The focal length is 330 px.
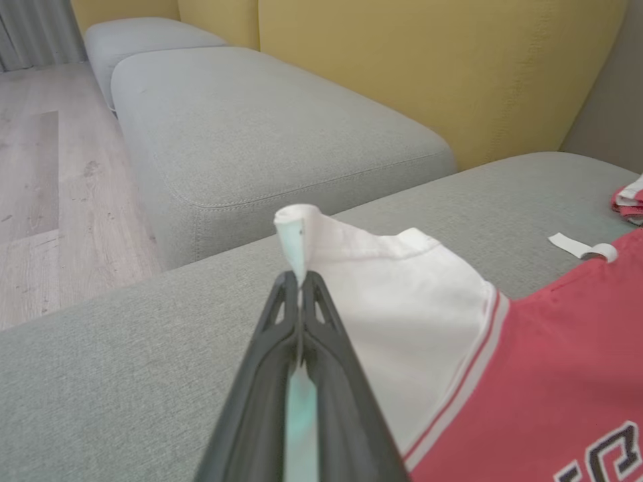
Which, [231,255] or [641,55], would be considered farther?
[641,55]

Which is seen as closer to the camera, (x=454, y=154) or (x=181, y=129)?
(x=181, y=129)

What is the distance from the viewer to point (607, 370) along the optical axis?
0.211 meters

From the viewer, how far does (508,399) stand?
192mm

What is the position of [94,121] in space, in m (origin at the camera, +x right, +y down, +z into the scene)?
(-1.112, -0.589, 1.523)

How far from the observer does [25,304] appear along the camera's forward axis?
67.5 cm

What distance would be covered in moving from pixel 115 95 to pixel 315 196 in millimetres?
887

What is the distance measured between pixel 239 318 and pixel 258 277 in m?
0.051

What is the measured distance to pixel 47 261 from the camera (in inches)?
30.90

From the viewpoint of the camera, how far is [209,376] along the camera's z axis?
205mm

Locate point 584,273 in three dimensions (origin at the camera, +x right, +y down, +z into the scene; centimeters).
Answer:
(22.3, 2.8, 28.7)

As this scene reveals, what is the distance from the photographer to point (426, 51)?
72.7 cm

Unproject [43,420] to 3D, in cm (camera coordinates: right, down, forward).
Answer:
(-17.0, 11.0, 17.7)

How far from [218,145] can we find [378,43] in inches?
21.28

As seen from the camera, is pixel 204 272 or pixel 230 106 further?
pixel 230 106

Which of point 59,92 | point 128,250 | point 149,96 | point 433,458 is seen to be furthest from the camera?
point 59,92

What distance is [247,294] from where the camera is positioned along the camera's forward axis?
269 millimetres

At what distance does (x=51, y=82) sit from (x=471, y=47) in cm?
262.0

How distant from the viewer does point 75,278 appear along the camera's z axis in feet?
2.452

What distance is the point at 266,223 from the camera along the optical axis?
1.539ft

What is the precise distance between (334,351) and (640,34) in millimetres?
959

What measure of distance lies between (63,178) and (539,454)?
4.740 feet

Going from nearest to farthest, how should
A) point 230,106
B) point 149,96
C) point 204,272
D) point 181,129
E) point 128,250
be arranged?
point 204,272 < point 181,129 < point 230,106 < point 149,96 < point 128,250
